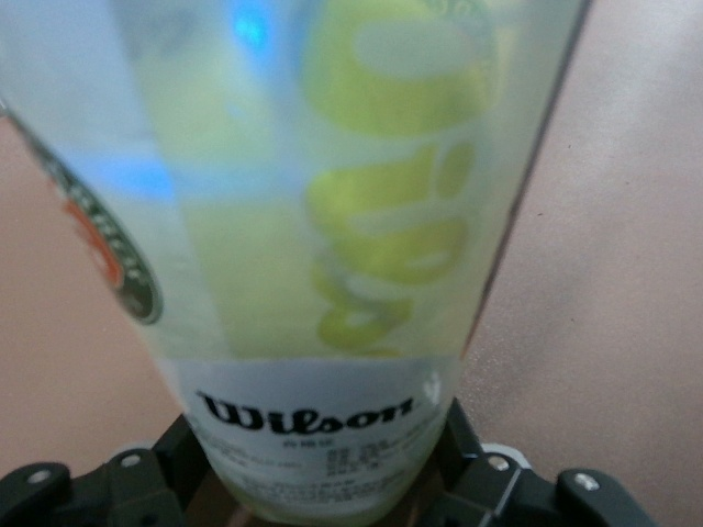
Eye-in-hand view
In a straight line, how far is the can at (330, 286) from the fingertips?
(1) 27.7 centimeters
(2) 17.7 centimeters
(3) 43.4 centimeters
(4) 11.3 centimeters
(4) 11.3 centimeters
